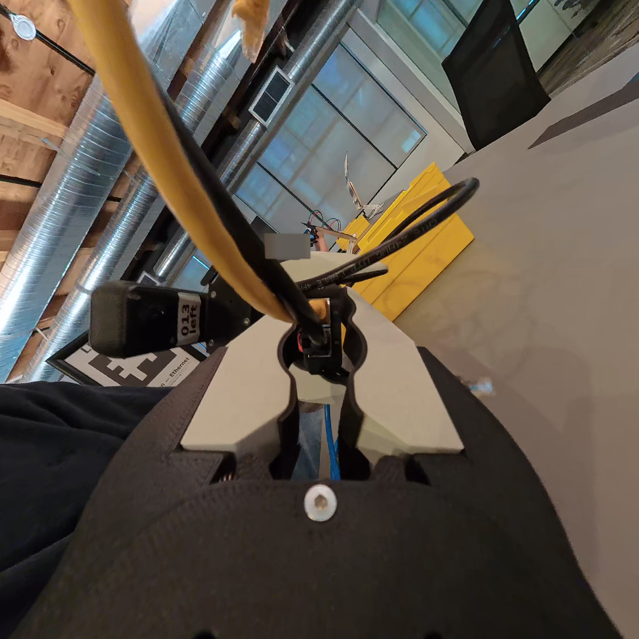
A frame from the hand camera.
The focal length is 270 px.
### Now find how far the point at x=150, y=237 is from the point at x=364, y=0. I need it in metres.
4.71 m

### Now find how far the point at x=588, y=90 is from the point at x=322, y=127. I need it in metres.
5.16 m

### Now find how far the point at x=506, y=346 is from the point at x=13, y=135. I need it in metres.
3.39 m

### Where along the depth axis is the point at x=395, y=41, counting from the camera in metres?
4.05 m

